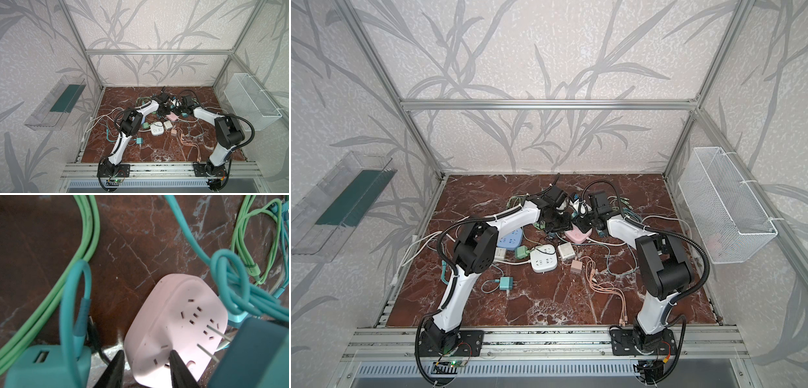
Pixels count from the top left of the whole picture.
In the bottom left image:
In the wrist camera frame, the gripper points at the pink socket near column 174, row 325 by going up.
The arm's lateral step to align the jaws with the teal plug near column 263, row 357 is 4.5 centimetres to the right.
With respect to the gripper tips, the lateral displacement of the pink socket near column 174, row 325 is 2.4 centimetres to the right.
